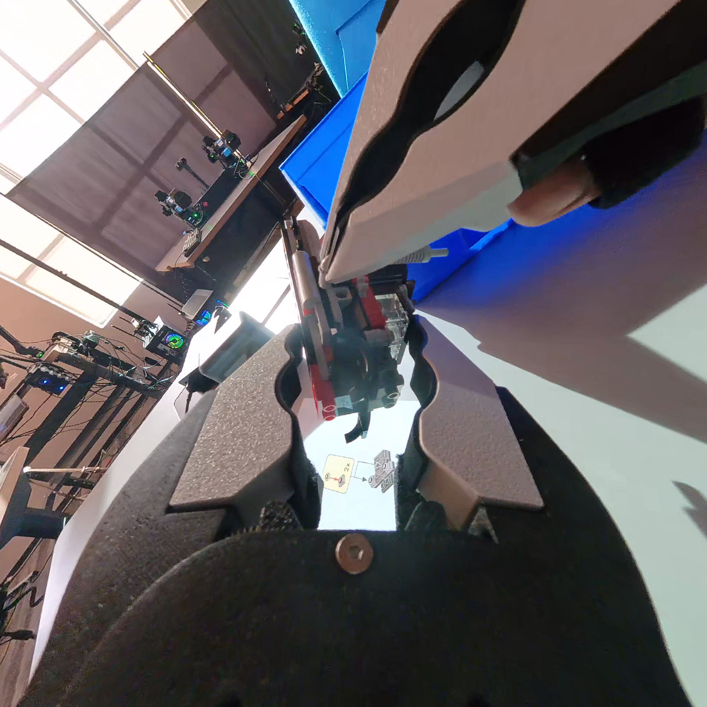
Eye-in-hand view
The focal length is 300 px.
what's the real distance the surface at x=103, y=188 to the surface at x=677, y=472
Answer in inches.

~148.5 inches.

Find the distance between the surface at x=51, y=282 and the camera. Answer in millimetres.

~2790 millimetres.

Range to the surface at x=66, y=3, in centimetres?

~254.2 centimetres.

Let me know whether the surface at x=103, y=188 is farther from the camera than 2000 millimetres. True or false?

True.

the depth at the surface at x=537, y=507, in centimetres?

~6.1 centimetres.

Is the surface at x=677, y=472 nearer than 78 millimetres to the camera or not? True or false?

False.

